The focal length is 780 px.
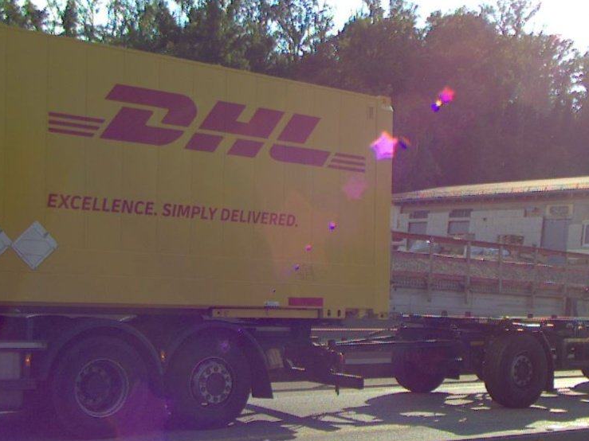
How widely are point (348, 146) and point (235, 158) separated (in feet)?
5.30

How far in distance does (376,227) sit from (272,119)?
1.92 metres

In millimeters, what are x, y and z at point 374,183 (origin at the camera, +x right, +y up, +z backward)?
(994, 441, -10116)

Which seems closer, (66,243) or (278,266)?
(66,243)

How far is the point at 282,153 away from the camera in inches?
370

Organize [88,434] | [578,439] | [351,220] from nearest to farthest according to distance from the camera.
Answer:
[578,439] < [88,434] < [351,220]

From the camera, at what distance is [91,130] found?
26.6ft

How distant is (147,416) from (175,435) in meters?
1.19

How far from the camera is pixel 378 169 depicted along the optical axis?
10.1 m

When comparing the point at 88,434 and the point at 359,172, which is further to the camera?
the point at 359,172

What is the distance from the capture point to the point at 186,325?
343 inches

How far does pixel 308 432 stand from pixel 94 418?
2315mm

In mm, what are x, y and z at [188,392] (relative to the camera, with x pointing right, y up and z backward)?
(-1203, -1866, -8650)

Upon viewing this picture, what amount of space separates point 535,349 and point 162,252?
20.4 feet

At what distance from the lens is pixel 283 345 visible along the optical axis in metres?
10.1

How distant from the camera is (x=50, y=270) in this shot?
774 cm

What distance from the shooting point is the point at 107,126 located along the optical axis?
8.17 meters

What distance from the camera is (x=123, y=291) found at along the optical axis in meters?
8.17

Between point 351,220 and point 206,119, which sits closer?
point 206,119

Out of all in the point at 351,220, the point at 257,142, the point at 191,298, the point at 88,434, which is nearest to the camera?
the point at 88,434

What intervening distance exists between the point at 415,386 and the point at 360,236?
4134 millimetres

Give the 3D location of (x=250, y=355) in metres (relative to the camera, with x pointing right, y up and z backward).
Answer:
(-0.54, -1.56, -9.34)

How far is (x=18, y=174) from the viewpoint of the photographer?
7.66m
